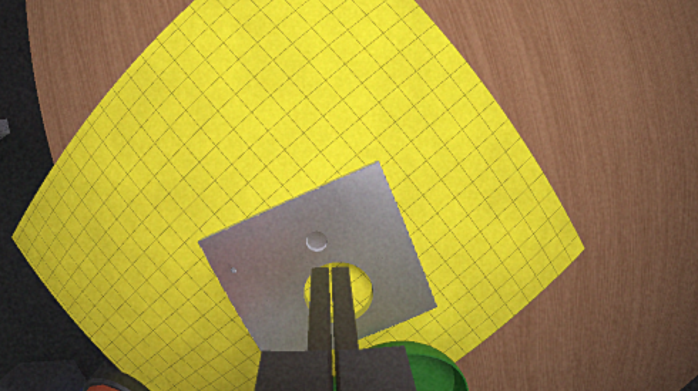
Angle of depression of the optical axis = 79°
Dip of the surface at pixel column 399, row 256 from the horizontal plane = 0°
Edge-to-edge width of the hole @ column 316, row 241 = 0.6 inches
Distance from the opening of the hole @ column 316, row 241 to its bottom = 0.2 inches
